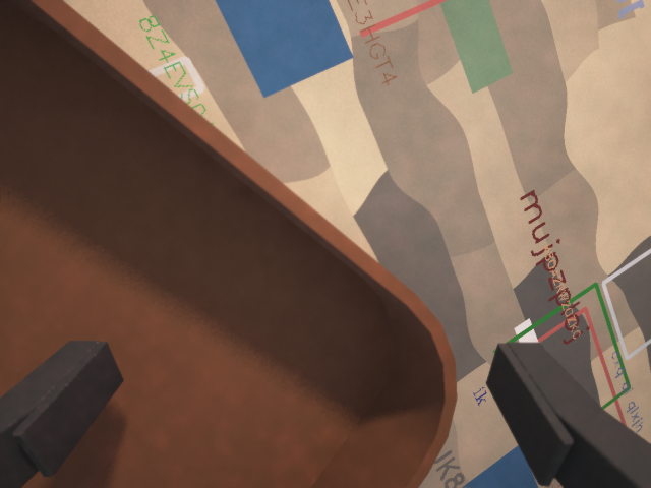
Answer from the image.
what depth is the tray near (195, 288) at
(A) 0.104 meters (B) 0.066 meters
A
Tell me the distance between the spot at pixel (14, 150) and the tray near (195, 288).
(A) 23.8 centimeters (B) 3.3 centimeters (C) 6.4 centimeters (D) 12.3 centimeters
C
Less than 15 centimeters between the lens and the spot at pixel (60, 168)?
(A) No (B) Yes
B
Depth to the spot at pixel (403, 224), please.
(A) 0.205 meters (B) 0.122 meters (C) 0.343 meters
B
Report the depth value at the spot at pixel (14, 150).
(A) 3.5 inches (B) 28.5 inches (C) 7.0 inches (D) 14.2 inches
A
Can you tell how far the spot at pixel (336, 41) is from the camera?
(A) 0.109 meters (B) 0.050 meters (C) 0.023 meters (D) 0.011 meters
A
